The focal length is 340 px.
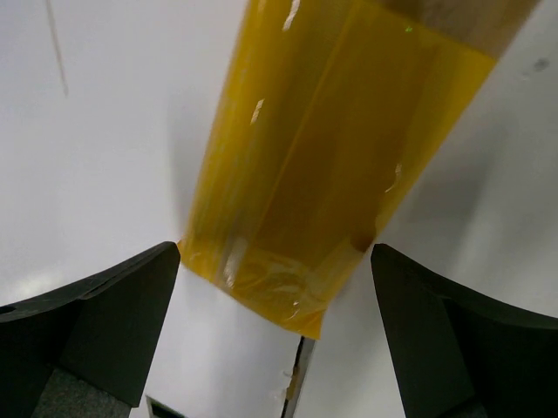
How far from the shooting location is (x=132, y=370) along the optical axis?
0.11 metres

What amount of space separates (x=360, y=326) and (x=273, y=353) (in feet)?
0.23

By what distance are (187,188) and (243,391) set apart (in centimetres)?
17.8

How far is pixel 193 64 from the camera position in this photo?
0.495ft

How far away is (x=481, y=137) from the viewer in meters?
0.13

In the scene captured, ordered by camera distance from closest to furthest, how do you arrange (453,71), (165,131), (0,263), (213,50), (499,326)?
(499,326) < (453,71) < (213,50) < (165,131) < (0,263)

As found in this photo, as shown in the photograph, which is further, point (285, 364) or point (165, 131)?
point (285, 364)

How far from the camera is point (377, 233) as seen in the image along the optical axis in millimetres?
148

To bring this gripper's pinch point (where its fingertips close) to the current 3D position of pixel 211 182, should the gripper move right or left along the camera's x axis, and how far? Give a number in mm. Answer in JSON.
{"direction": "left", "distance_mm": 26}

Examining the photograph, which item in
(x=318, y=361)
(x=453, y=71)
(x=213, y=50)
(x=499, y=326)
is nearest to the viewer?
(x=499, y=326)

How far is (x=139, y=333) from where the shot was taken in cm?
11.2

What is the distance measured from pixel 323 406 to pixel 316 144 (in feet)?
0.69

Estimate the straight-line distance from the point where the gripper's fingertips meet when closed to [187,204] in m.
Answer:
0.07

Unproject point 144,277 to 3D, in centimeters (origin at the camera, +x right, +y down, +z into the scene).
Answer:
(-4.8, 2.4, 11.5)

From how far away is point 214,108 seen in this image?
157 millimetres

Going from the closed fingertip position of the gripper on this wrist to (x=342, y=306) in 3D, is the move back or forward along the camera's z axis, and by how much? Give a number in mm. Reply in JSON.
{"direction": "forward", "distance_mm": 46}

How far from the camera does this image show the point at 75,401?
0.263 ft

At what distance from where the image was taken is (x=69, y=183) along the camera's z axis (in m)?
0.22

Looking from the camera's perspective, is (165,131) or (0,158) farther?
(0,158)

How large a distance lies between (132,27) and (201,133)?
0.06 meters

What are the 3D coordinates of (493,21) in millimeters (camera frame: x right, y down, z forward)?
(68, -61, 111)

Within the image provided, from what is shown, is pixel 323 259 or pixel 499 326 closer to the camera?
pixel 499 326

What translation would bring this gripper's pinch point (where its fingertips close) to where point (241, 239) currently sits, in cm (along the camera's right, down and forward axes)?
(-1.4, -0.5, 0.0)

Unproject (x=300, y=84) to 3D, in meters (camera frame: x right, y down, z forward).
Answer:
(0.004, -0.041, 0.114)

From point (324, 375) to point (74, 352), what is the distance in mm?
188

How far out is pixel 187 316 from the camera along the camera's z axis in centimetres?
24.3

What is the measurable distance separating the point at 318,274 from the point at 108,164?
138 mm
